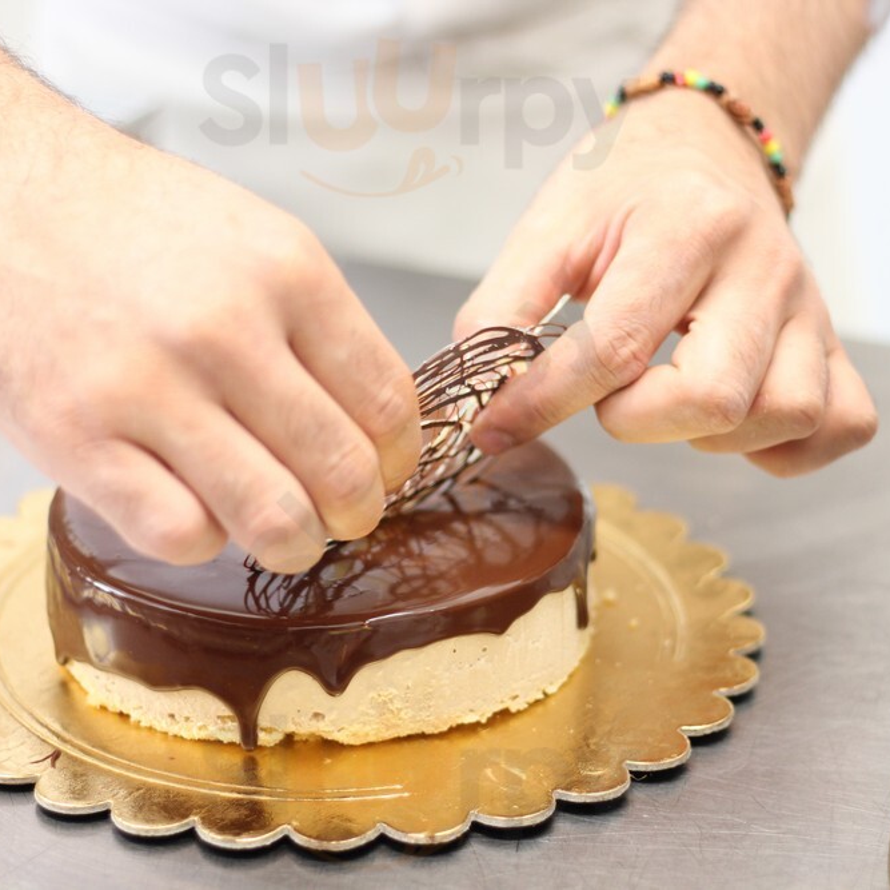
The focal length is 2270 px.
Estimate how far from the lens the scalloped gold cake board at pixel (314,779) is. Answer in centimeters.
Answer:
Its depth is about 64.7 centimeters.
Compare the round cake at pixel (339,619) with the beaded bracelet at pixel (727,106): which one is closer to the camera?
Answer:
The closer one is the round cake.
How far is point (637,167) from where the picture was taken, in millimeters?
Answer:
I'd estimate 721 millimeters.
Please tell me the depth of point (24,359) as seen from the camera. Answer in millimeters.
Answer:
The camera is 570 millimeters from point (24,359).
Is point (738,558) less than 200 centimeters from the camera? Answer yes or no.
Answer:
yes
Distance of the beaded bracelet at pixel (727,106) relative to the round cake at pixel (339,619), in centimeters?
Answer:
About 23.6 centimeters.
